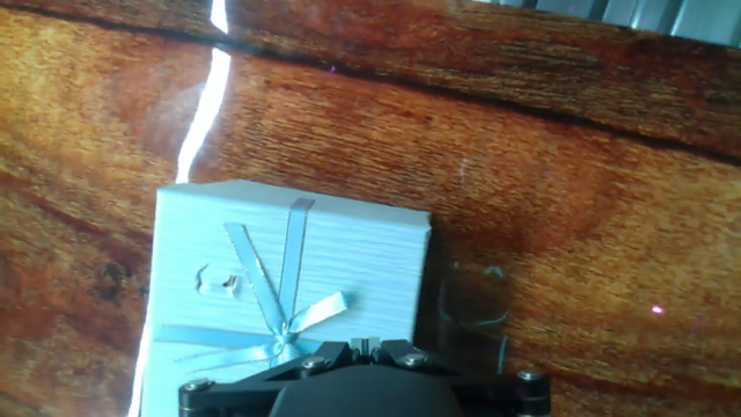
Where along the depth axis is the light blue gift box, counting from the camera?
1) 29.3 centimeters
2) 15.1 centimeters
1) 29.3 centimeters
